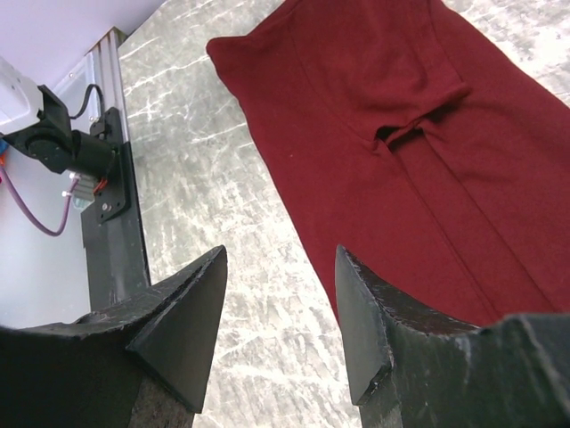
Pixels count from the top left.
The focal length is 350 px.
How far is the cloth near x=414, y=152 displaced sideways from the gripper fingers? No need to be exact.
right: 12 cm

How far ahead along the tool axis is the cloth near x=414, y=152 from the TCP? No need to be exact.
about 17 cm

